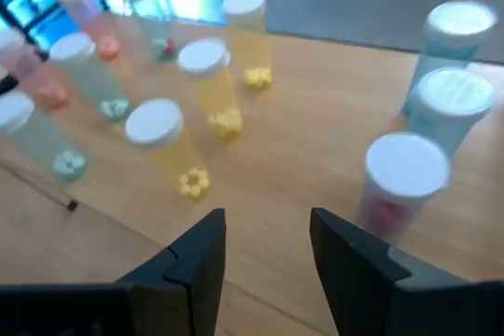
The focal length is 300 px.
what move, relative to the hand itself, reaches the white cap seen at (156, 120)
a: 2 in left, 1 in down, 2 in forward b: 2 in right, 1 in up, 2 in forward c: 2 in right, 1 in down, 2 in forward d: 2 in left, 1 in up, 2 in forward
=> d
what move, relative to the hand itself, reaches the pink bottle seen at (8, 48)
a: 7 in left, 2 in up, 5 in forward b: 7 in right, 2 in up, 5 in forward c: 7 in left, 2 in down, 5 in forward d: 7 in right, 2 in down, 5 in forward
=> a
